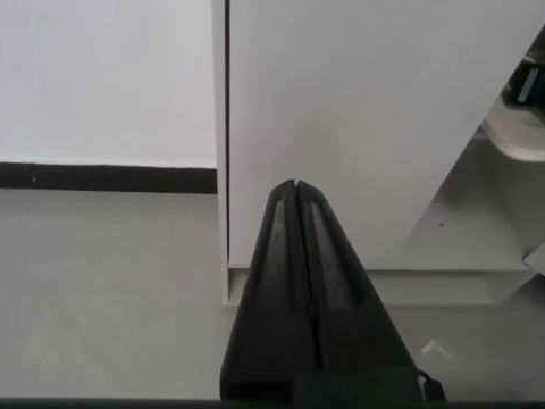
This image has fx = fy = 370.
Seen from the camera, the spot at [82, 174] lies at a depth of 21.0 inches.
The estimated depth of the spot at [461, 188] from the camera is 19.8 inches.
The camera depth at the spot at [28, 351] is 16.9 inches.
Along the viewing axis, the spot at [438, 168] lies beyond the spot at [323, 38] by 3.5 inches.
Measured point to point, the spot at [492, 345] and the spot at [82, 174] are 24.3 inches apart.
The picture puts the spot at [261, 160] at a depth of 11.1 inches.
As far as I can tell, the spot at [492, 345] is 19.6 inches from the camera.
